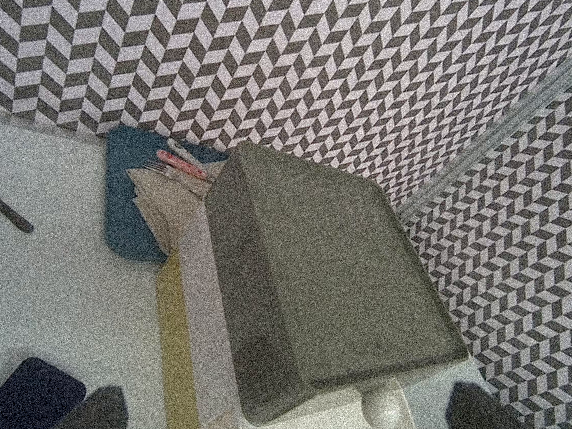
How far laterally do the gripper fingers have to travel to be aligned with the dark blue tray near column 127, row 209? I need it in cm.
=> left by 18.0
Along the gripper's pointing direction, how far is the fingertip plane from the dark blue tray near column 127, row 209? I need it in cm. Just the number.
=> 32.3
